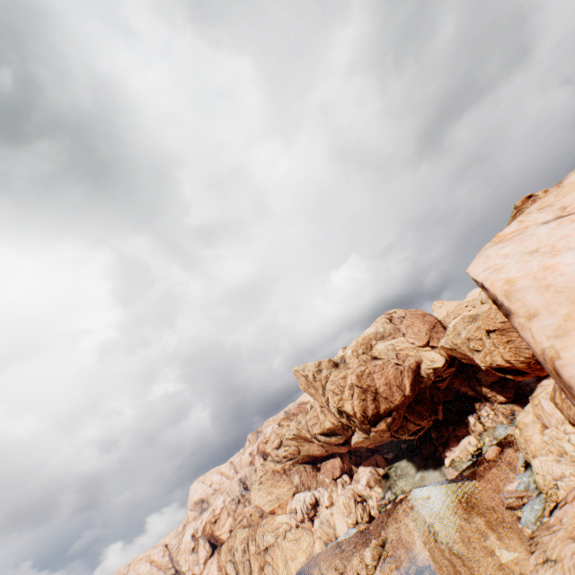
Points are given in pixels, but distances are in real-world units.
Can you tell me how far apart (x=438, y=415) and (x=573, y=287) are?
87499 mm

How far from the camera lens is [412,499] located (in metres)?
74.2

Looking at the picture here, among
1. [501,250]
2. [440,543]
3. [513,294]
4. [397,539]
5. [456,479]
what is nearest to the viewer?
[513,294]

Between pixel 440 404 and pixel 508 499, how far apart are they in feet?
106

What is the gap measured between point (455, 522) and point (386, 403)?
24.0 metres

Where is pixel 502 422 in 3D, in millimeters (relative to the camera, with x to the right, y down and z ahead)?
(57770, 36302, 77188)

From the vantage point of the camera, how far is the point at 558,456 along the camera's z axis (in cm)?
4175

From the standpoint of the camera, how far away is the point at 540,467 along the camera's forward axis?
138 ft

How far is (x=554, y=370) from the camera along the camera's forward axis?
5555 mm

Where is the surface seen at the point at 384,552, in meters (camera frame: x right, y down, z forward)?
(20.29, 55.78, 60.41)

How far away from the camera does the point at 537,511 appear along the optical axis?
4212 centimetres

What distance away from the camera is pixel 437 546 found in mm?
51031

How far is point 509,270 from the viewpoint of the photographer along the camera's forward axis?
297 inches

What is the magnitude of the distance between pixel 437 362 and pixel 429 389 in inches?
321

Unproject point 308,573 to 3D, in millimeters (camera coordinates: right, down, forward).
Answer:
(5531, 74959, 75312)

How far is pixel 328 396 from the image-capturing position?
78.8 m

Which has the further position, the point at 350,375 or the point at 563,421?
the point at 350,375

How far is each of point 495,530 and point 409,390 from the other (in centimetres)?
2894

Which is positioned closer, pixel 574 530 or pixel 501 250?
pixel 501 250

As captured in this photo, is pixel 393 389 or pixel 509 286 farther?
pixel 393 389

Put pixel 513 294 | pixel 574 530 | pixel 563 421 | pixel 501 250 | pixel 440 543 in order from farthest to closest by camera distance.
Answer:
pixel 440 543
pixel 563 421
pixel 574 530
pixel 501 250
pixel 513 294

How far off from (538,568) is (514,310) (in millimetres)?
17914

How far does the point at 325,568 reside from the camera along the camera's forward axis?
7181cm
